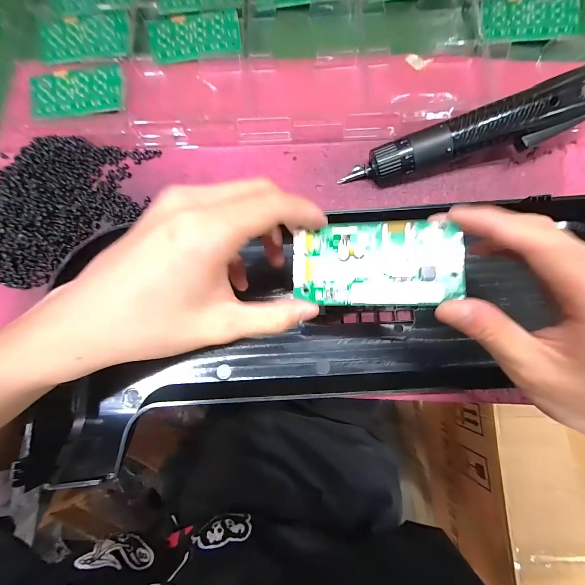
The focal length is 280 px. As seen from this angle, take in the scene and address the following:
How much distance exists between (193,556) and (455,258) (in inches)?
12.41

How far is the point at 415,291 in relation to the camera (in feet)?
0.536

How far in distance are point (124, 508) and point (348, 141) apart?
45.43 inches

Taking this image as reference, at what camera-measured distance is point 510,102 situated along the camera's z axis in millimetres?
227

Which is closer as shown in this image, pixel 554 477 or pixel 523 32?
pixel 523 32

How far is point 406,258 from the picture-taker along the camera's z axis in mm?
166

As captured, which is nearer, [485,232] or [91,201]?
[485,232]

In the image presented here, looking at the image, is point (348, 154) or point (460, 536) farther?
point (460, 536)

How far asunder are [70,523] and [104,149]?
101.4cm

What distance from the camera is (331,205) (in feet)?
0.867

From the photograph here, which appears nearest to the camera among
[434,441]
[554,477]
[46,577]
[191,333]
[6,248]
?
[191,333]

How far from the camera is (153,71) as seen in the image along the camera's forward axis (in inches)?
11.29

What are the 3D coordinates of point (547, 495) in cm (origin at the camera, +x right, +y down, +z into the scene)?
(39.1, 31.2, 43.8)

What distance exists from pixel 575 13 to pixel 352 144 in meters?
0.265

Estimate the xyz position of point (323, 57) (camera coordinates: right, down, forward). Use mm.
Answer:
(32, -242, 293)

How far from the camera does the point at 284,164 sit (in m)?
0.272

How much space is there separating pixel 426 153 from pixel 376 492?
1.250 ft

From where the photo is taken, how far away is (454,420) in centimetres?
56.3

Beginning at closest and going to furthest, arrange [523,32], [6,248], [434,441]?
[6,248]
[523,32]
[434,441]

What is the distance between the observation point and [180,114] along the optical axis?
0.916 feet

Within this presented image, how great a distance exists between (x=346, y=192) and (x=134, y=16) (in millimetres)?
291

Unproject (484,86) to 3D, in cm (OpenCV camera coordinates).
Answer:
(19.0, -20.5, 28.3)

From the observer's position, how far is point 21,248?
0.816 ft
